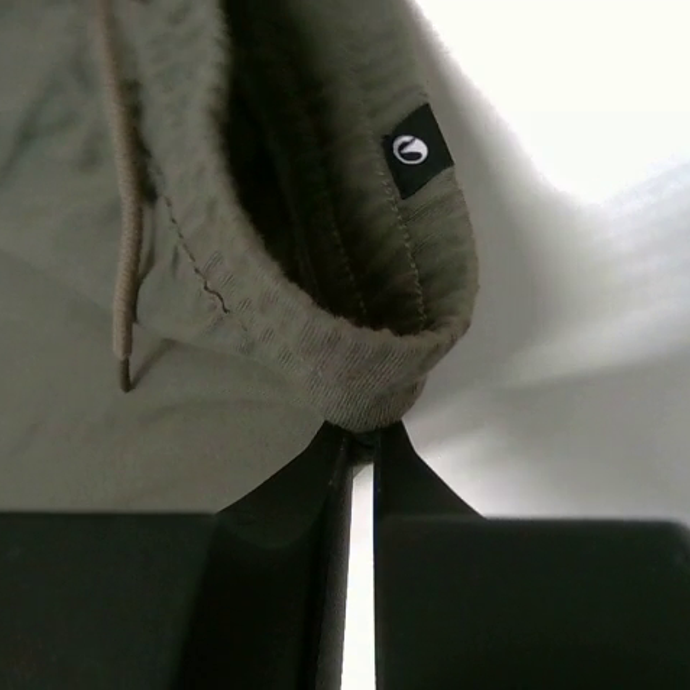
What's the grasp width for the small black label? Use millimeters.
16 mm

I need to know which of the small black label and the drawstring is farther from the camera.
The drawstring

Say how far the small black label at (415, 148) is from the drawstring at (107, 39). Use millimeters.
111 mm

